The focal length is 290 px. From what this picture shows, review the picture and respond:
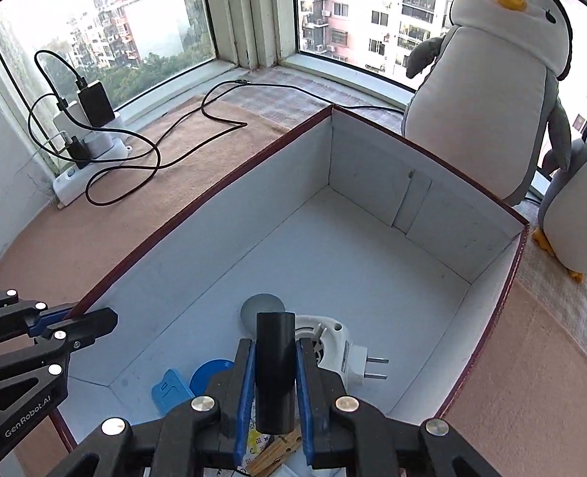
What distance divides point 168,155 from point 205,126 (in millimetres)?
76

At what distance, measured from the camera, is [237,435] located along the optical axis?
62mm

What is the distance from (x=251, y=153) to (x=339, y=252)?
0.578 ft

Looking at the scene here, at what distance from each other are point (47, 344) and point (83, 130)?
1.112ft

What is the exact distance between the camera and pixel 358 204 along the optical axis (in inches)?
12.00

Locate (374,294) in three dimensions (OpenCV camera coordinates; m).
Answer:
(0.072, 0.048, 0.249)

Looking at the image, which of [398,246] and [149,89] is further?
[149,89]

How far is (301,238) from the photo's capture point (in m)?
0.283

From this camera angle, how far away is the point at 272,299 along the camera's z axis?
0.808 ft

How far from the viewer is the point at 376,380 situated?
20.7 centimetres

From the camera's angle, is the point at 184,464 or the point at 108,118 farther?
the point at 108,118

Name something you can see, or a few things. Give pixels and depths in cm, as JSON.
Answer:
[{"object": "matte black plastic cylinder", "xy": [275, 365], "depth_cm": 10.5}]

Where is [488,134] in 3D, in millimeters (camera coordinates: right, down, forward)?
(206, -116, 247)

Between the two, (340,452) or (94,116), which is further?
(94,116)

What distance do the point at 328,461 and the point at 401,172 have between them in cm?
22.7

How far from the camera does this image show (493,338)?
221mm

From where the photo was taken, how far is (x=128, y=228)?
11.79 inches

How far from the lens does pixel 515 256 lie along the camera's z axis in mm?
161
